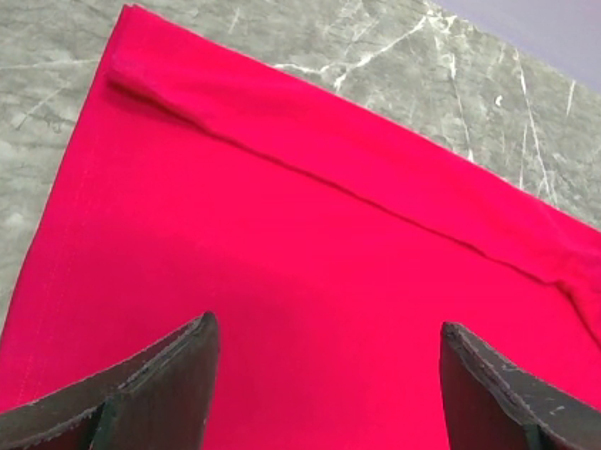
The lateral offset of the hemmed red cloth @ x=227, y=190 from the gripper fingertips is 7.9 cm left.
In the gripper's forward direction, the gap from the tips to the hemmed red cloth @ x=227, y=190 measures 19.5 cm.
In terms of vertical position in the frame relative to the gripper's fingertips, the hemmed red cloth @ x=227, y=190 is further up.
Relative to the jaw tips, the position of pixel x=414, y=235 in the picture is higher.
